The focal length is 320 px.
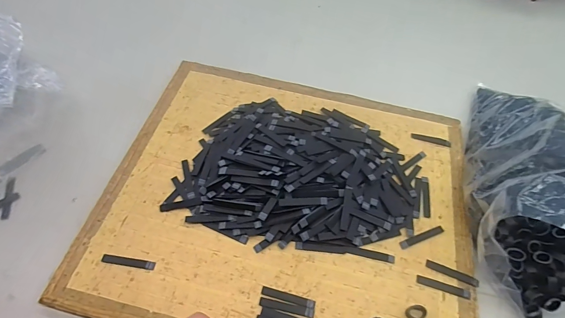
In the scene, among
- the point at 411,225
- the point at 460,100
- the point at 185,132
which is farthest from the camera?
the point at 460,100

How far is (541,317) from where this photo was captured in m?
0.358

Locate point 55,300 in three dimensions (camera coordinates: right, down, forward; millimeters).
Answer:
(-243, 151, 345)

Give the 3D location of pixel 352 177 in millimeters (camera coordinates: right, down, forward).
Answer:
(91, 24, 418)

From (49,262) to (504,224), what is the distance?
1.763 feet

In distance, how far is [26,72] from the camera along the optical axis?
470 mm

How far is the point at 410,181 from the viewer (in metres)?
0.439

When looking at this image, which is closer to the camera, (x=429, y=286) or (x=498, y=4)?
(x=429, y=286)

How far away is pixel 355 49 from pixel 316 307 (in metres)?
0.504

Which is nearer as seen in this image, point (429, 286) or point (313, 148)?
point (429, 286)

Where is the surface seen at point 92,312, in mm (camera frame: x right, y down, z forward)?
(-203, 164, 343)

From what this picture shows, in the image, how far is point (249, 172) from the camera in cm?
41.3

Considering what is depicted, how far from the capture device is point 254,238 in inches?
15.31

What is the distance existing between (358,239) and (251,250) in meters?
0.131

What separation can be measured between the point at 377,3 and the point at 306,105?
361mm

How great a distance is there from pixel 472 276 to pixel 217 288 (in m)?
0.296

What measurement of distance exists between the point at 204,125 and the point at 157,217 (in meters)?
0.150

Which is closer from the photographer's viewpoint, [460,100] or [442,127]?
[442,127]

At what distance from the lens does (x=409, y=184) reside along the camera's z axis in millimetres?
437

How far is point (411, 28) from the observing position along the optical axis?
681mm

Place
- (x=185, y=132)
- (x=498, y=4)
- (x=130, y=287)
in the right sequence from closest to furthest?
1. (x=130, y=287)
2. (x=185, y=132)
3. (x=498, y=4)

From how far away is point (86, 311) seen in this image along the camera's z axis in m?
0.343

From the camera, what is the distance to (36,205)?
0.416 metres
